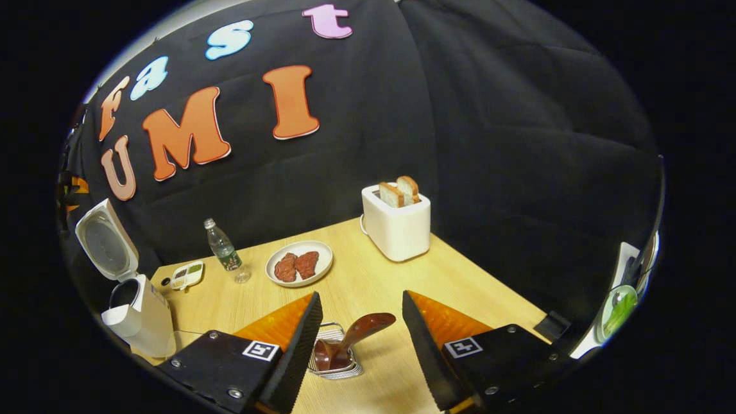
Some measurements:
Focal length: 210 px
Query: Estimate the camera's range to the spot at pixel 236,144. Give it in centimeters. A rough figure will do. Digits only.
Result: 54
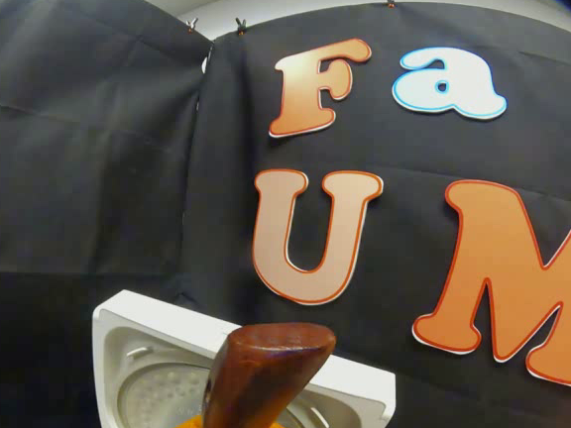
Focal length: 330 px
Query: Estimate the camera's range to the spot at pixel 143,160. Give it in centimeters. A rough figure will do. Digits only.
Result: 75
